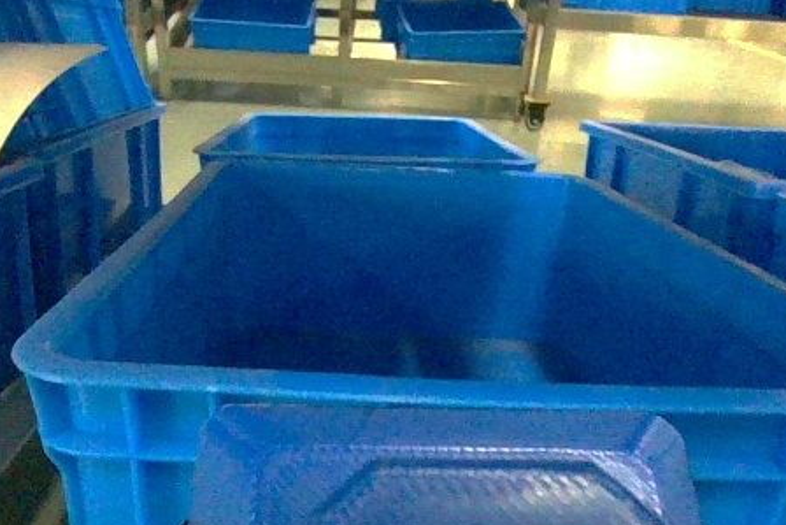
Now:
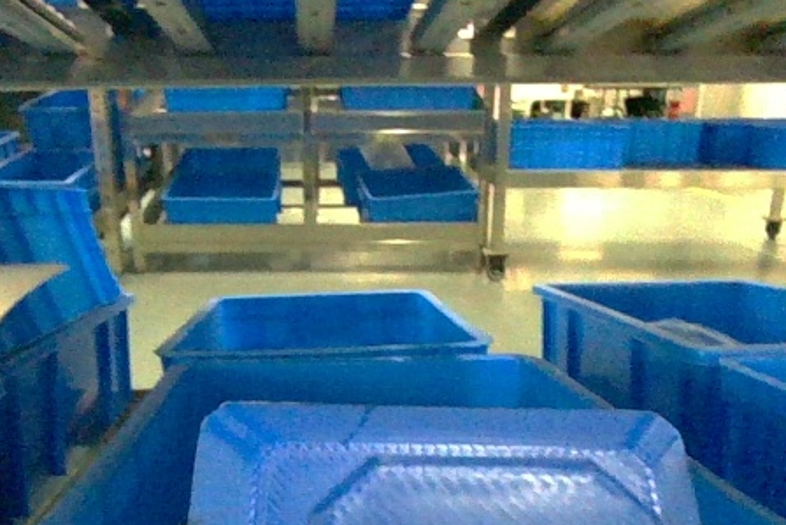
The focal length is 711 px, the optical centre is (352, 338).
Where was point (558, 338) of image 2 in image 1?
[602, 177]
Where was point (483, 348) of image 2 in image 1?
[530, 166]
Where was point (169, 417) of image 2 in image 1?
[210, 206]
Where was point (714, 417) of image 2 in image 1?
[762, 251]
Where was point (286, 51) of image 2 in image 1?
out of view
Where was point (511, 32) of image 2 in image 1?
out of view
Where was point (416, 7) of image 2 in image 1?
out of view
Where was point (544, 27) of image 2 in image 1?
out of view
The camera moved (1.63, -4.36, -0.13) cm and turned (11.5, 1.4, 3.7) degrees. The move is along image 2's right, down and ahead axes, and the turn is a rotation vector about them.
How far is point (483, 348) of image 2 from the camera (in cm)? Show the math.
In image 1: (530, 166)
Lens distortion: small
Without the rotation = (530, 166) rotated by (-11.5, -1.4, -3.7) degrees = (500, 302)
Parallax in y = 302 - 348 = -46 px
Pixels from centre = 302 - 338 = -36 px
Depth = (focal length * move down - pixels from centre * move ahead) / parallax = (711 * (-4.36) - (-36) * (-0.13)) / (-46) = (-3099.96 - 4.68) / (-46) = -3104.64 / (-46) = 67.5 cm
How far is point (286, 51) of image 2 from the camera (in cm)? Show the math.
In image 1: out of view, so can't triangulate
Estimated depth: about 88.4 cm
